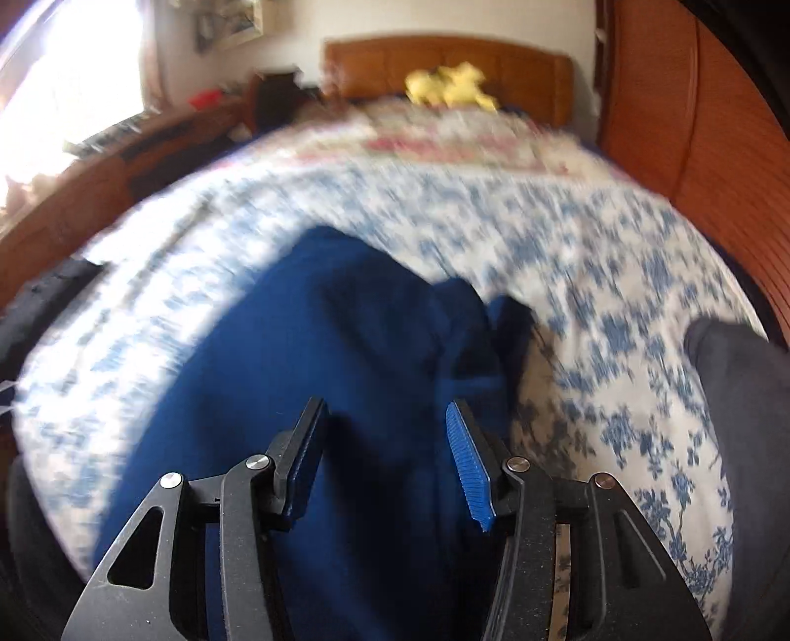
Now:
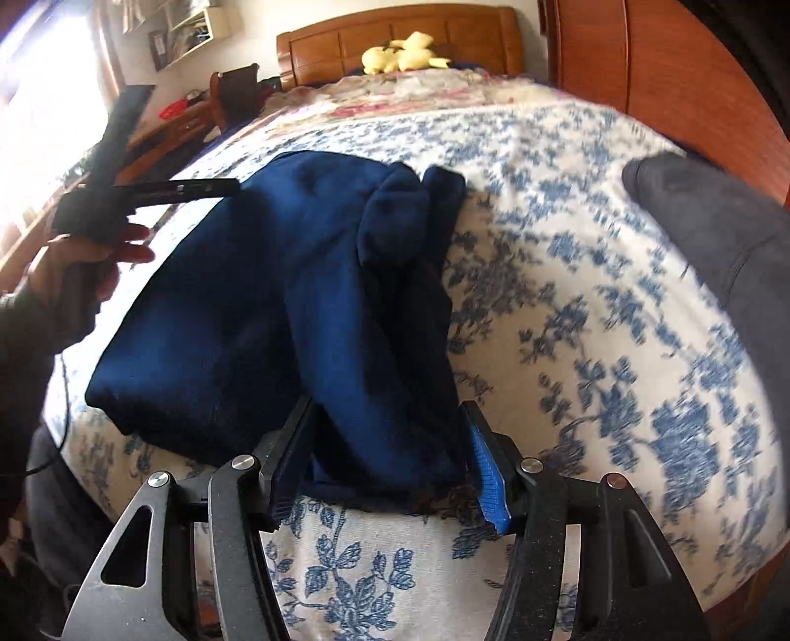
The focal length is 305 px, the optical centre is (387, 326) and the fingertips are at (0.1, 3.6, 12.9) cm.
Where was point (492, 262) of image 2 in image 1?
[546, 448]
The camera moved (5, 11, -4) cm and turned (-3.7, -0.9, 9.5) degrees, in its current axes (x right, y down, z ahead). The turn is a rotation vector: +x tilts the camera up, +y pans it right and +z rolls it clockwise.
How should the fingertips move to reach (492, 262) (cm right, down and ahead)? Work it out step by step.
Match in image 1: (546, 448)
Lens distortion: too large to triangulate
Depth ≈ 22.6 cm
Right of the camera ≈ 8.3 cm
Down from the camera ≈ -5.1 cm
Offset = (right, down, depth) − fingertips = (8.3, -5.1, 22.6) − (0.1, 3.6, 12.9) = (8.2, -8.7, 9.7) cm
Between the fingers? no
